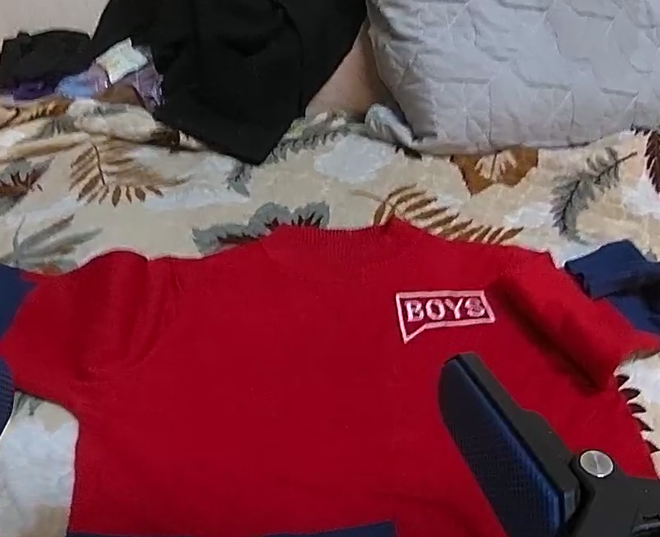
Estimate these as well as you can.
**Find out if the grey quilted pillow at x=509, y=40 is farther than 10 in from the camera**
yep

**Please tell me the depth of pixel x=343, y=415 as seen from the camera. [inches] Just the number.**
13.6

**is there a leaf-patterned blanket here**
yep

**what is distance of the small red sweater at x=266, y=384 to the camera
[inches] Just the number.**
14.2

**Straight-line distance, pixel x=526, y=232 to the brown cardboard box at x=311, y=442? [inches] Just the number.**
no brown cardboard box in this image

